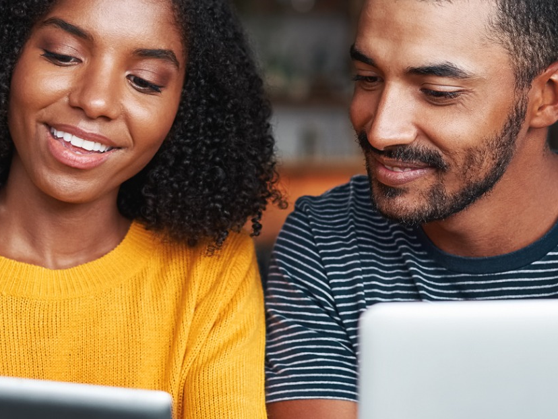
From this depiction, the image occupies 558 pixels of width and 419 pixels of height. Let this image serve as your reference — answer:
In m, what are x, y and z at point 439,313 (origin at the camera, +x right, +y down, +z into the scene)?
(0.11, 0.07, 0.74)

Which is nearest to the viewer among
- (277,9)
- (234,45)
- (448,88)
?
(448,88)

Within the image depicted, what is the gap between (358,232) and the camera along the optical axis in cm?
137

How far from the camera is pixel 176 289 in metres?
1.34

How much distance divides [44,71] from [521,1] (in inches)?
21.9

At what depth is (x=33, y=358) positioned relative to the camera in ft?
4.22

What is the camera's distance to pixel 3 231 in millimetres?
1364

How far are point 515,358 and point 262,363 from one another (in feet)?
1.86

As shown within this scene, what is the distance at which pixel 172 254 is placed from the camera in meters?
1.38

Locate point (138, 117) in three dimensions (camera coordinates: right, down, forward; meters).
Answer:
(-0.16, -0.11, 1.23)

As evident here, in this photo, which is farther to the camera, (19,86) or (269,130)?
(269,130)

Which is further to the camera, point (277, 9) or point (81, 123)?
point (277, 9)

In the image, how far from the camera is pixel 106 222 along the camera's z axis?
1.38 meters

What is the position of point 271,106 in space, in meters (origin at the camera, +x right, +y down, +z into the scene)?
(-0.01, -0.15, 1.52)

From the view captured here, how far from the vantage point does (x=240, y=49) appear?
4.67ft

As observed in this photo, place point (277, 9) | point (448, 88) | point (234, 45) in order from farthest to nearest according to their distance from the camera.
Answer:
point (277, 9) → point (234, 45) → point (448, 88)

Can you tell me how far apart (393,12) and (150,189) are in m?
0.41

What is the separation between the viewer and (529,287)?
4.15 feet

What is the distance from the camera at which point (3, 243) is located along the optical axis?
53.2 inches

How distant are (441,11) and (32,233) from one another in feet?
1.90

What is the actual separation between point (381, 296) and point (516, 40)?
35 centimetres

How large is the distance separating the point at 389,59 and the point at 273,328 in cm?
38
